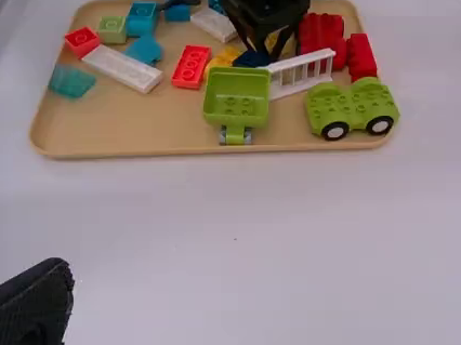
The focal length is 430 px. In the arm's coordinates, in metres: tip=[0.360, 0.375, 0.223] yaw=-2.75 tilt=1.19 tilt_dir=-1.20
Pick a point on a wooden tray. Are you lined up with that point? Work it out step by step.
Wooden tray: pixel (143, 144)
Where the gripper would land if it went straight down: below the image
Error right in the image ≈ -0.126 m
Error up in the image ≈ 0.240 m
Image right, in the arm's axes = (cos(yaw), sin(yaw)) = (cos(-2.75), sin(-2.75)) = (-0.924, -0.382)
Image up, in the arm's axes = (-sin(yaw), cos(yaw)) = (0.382, -0.924)
Move = error right · image right + error up · image up = -0.126 · (-0.924, -0.382) + 0.240 · (0.382, -0.924) = (0.208, -0.174) m
Target = tip + move = (0.360, 0.375) + (0.208, -0.174) = (0.568, 0.201) m
Distance to move = √(0.208² + (-0.174)²) = 0.271 m
Lined up (within 0.02 m)? 0.271 ≥ 0.02, so no
